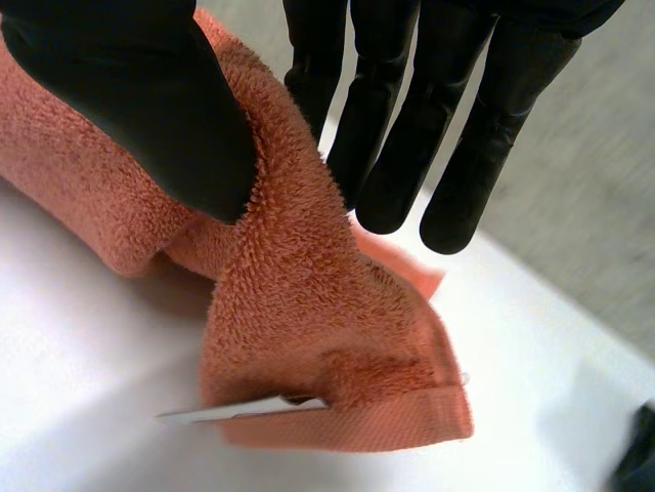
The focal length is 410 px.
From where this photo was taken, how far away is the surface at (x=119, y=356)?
Approx. 19.7 cm
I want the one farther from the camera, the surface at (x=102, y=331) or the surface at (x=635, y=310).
The surface at (x=635, y=310)
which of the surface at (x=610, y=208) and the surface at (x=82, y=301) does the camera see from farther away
The surface at (x=610, y=208)
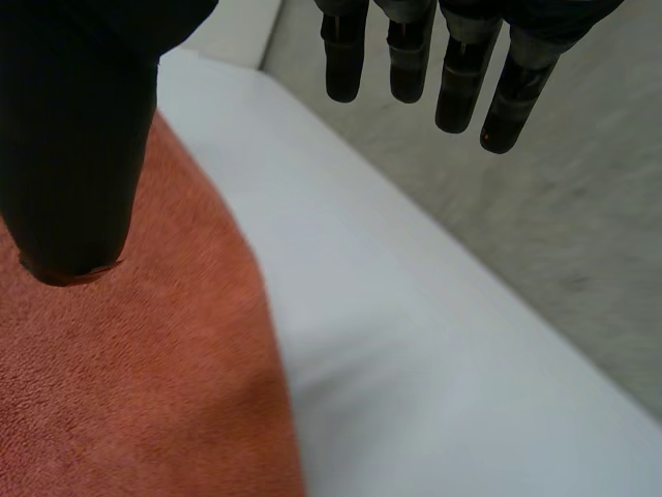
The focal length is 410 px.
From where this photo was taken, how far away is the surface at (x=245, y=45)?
Approx. 87.8 cm
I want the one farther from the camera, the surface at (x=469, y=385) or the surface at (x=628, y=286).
The surface at (x=628, y=286)
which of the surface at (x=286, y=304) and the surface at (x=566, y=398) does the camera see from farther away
The surface at (x=566, y=398)
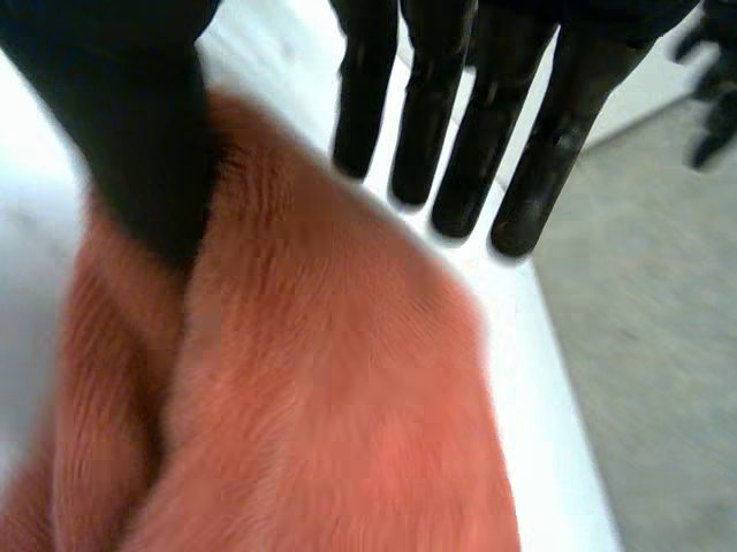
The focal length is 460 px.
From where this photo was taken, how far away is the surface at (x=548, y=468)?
Approx. 46.2 cm
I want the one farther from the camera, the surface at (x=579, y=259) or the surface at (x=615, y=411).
The surface at (x=579, y=259)
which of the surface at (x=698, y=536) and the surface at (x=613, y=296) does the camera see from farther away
The surface at (x=613, y=296)
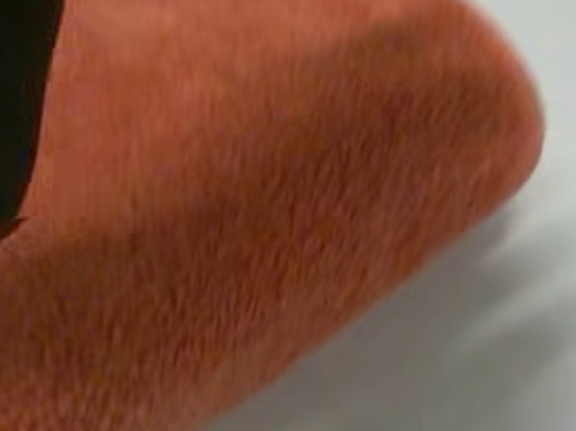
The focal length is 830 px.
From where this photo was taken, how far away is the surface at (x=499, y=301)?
Approx. 24.5 cm
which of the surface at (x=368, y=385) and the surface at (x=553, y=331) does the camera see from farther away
The surface at (x=553, y=331)
